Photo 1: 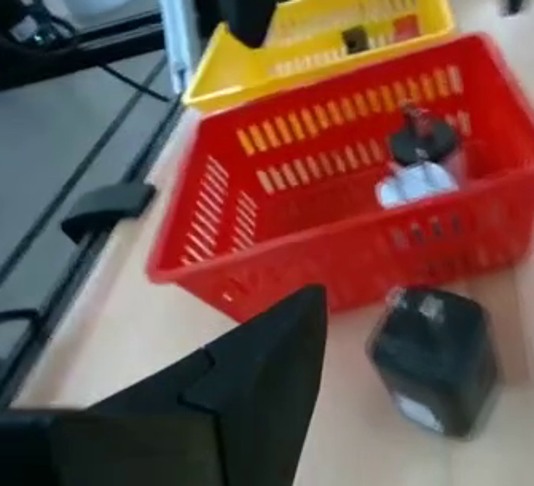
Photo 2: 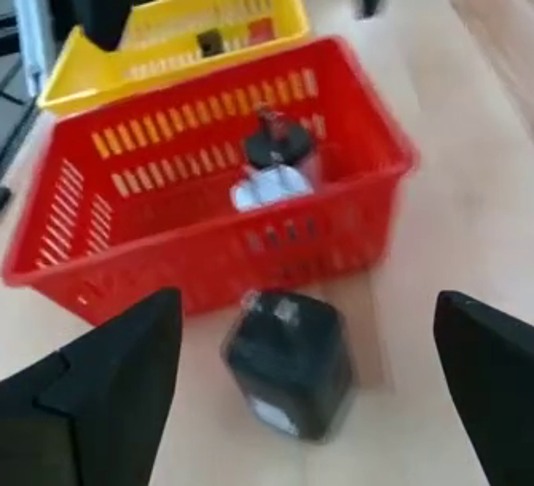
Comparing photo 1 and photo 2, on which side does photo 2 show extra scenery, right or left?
Right.
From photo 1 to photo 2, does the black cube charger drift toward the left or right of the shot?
Left.
